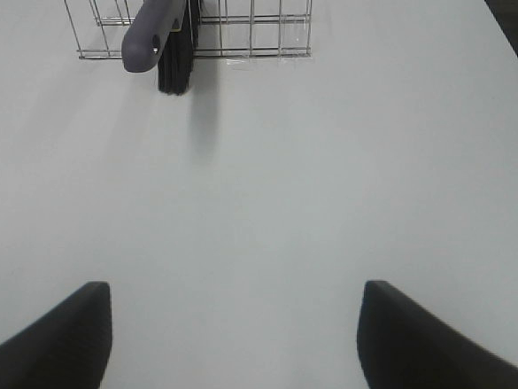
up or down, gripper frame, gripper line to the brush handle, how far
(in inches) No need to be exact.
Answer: up 3 in
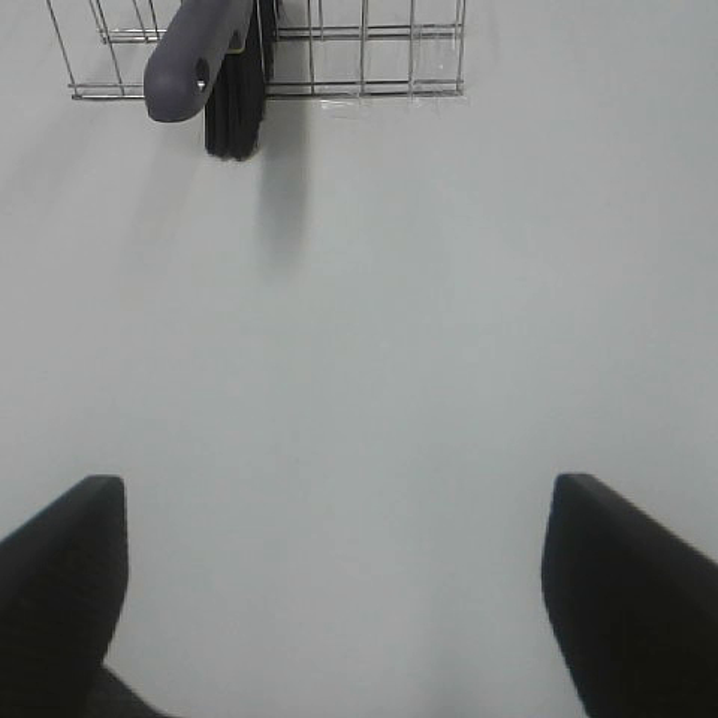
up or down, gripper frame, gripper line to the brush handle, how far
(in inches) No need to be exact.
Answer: up 3 in
